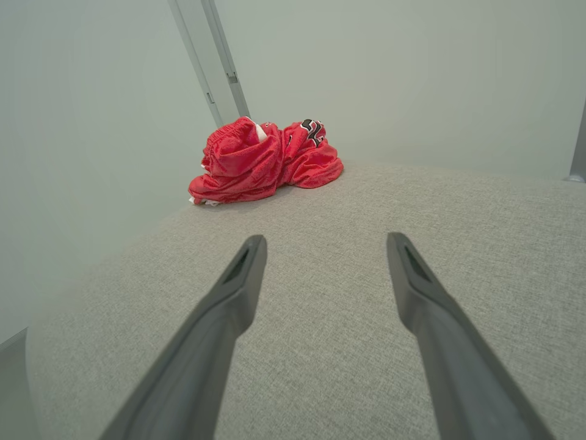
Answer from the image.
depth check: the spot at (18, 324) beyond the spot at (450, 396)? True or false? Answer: True
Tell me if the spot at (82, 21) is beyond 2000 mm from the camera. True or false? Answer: False
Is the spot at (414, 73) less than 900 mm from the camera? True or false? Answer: True
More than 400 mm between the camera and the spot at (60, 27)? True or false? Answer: True
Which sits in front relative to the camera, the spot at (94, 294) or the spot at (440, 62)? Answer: The spot at (94, 294)
